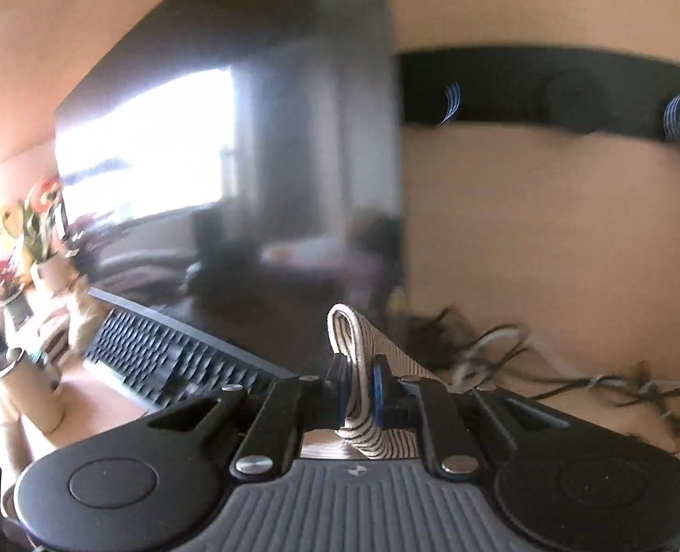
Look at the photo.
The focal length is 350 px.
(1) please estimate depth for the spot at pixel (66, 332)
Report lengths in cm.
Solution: 59.2 centimetres
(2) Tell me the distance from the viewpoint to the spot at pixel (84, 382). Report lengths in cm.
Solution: 49.2 centimetres
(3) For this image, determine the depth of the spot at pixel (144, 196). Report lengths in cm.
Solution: 34.4 centimetres
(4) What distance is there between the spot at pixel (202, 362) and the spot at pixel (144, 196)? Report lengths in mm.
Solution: 228 millimetres
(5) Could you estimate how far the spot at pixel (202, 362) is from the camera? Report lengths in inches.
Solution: 17.2 inches
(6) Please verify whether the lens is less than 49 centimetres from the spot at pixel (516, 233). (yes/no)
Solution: yes
